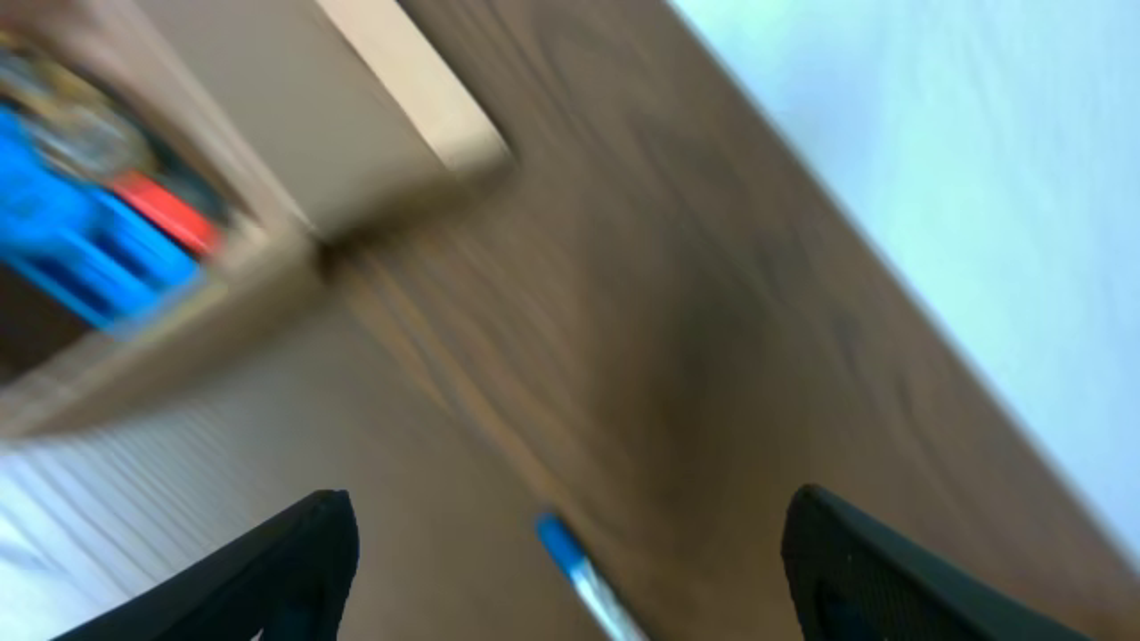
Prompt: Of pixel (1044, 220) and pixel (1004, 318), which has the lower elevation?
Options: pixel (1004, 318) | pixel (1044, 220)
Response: pixel (1004, 318)

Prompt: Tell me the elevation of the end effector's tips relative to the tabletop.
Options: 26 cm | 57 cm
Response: 26 cm

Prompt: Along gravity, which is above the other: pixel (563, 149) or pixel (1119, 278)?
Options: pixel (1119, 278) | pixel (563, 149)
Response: pixel (1119, 278)

